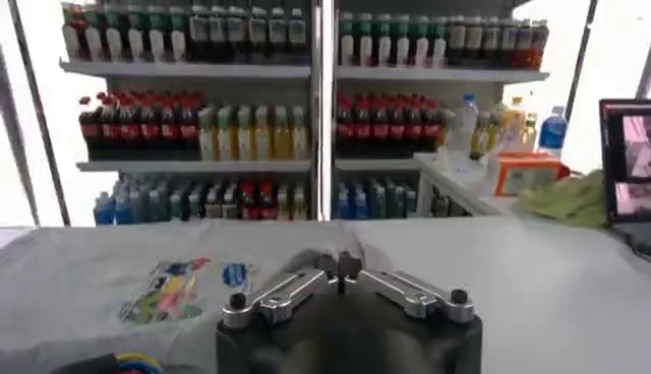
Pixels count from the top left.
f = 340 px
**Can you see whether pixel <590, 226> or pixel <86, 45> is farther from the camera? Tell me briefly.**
It would be pixel <86, 45>.

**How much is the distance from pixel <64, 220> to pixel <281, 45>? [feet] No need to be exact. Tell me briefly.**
My estimate is 3 feet.

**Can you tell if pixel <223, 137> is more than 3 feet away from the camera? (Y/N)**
Y

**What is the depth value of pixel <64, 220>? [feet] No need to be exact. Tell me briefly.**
Looks like 4 feet.

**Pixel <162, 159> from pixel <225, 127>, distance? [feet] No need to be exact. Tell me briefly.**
Around 1 foot.

